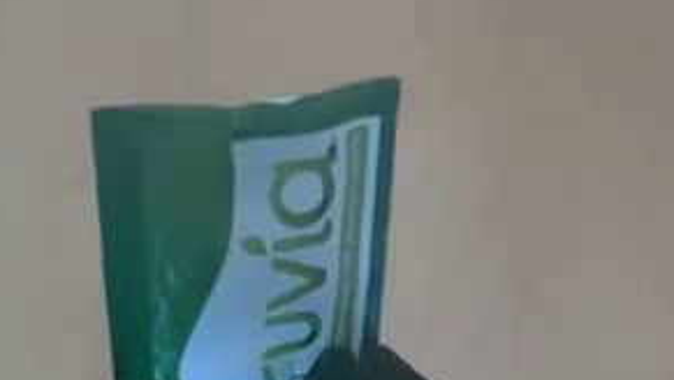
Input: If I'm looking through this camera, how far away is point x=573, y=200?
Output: 7.6 inches
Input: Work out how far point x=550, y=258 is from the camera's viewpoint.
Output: 7.3 inches
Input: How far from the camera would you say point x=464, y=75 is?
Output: 8.2 inches
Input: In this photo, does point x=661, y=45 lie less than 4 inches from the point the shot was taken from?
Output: no
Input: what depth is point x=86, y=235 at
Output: 7.2 inches
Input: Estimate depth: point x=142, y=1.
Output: 8.4 inches
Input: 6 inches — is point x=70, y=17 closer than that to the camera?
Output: no
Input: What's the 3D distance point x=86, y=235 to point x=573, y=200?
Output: 4.8 inches
